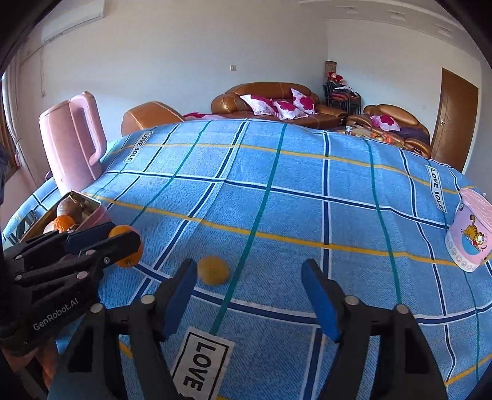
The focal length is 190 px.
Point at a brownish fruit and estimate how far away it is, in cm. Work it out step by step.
Pixel: (212, 268)
Edges: (213, 255), (213, 285)
Size in the image = 285 − 255 = 30 px
Actual size ≈ 2.5 cm
Distance from the camera = focal length × actual size / size in the image = 190 × 2.5 / 30 = 15.8 cm
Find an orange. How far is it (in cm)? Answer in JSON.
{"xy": [132, 260], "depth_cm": 13.3}
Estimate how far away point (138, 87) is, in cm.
153.0
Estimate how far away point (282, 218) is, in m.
0.211
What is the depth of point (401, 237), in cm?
17.2
